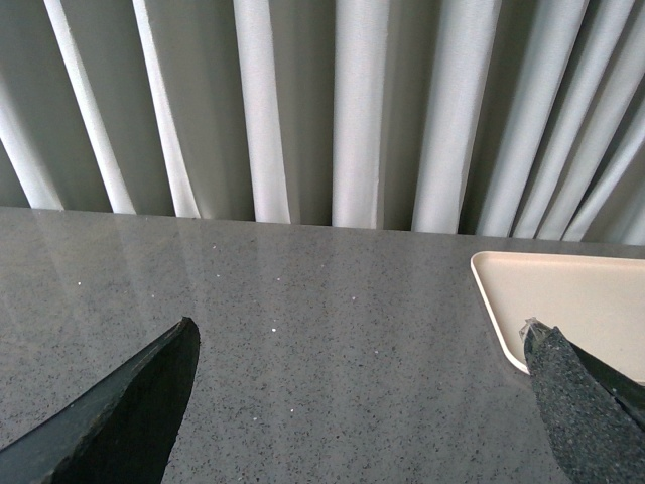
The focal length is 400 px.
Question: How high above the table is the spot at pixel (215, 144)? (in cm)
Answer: Its height is 12.4 cm.

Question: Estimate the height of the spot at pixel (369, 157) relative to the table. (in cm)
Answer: Its height is 12.3 cm.

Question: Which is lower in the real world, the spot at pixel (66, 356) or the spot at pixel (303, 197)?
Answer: It's the spot at pixel (66, 356).

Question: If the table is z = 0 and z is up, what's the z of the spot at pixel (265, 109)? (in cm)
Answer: It's 18.9 cm up.

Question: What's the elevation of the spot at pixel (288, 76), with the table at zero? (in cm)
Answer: Its height is 23.1 cm.

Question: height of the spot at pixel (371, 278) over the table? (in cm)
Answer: Its height is 0.0 cm.

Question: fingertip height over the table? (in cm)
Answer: The tips are 24.3 cm up.

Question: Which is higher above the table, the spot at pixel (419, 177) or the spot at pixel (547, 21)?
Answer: The spot at pixel (547, 21) is higher.

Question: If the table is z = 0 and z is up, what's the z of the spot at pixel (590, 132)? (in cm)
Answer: It's 17.4 cm up.

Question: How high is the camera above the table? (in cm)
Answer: The camera is at 31.3 cm.

